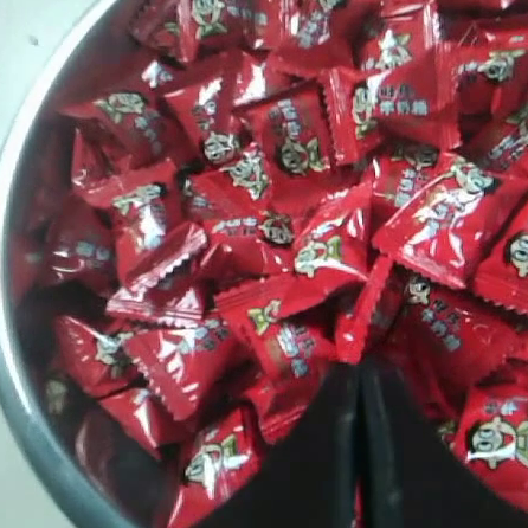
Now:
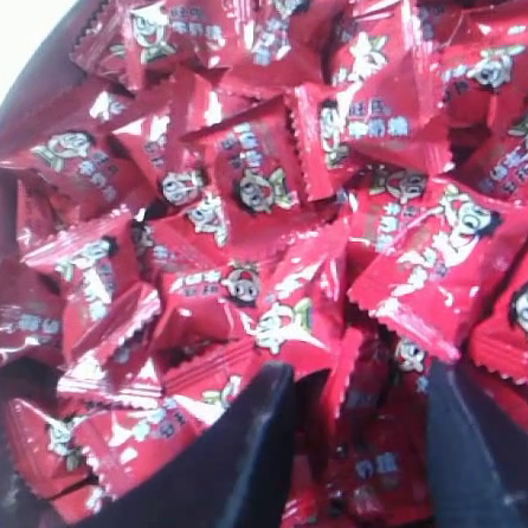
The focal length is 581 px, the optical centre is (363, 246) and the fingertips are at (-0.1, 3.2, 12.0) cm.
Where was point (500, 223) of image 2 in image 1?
[500, 185]
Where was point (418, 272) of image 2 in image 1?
[431, 224]
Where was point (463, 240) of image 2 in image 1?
[470, 197]
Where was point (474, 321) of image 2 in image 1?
[476, 260]
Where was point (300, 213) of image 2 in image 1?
[329, 177]
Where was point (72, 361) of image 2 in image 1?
[126, 283]
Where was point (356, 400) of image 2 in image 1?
[378, 319]
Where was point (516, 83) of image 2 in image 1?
[515, 81]
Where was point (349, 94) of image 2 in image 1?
[379, 78]
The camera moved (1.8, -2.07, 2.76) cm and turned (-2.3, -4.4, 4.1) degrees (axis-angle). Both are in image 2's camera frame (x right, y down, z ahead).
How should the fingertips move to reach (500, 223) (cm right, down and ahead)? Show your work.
Match in image 1: (500, 185)
Lens distortion: small
Corrected for the turn = (500, 185) rotated by (2.3, 4.4, -4.1) degrees = (543, 148)
Disparity in y = 148 - 223 = -75 px
Pixels from centre = 148 - 246 = -98 px
Depth = (focal length * move down - pixels from centre * move ahead) / disparity = (581 * (-2.07) - (-98) * 2.76) / (-75) = (-1202.67 - (-270.48)) / (-75) = -932.19 / (-75) = 12.4 cm
Right of the camera = (x - centre x) * depth / focal length = (500 - 363) * 12.4 / 581 = 2.9 cm
Down from the camera = (y - centre y) * depth / focal length = (223 - 246) * 12.4 / 581 = -0.5 cm
Offset = (right, down, depth) - fingertips = (2.9, -0.5, 12.4) - (-0.1, 3.2, 12.0) = (3.0, -3.7, 0.4) cm
Between the fingers? no
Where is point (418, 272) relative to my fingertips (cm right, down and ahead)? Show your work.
Match in image 1: (431, 224)
Lens distortion: small
Corrected for the turn = (431, 224) rotated by (2.3, 4.4, -4.1) degrees = (474, 194)
Disparity in y = 194 - 272 = -78 px
Pixels from centre = 194 - 246 = -52 px
Depth = (focal length * move down - pixels from centre * move ahead) / disparity = (581 * (-2.07) - (-52) * 2.76) / (-78) = (-1202.67 - (-143.52)) / (-78) = -1059.15 / (-78) = 13.6 cm
Right of the camera = (x - centre x) * depth / focal length = (418 - 363) * 13.6 / 581 = 1.3 cm
Down from the camera = (y - centre y) * depth / focal length = (272 - 246) * 13.6 / 581 = 0.6 cm
Offset = (right, down, depth) - fingertips = (1.3, 0.6, 13.6) - (-0.1, 3.2, 12.0) = (1.4, -2.6, 1.6) cm
Between the fingers? no
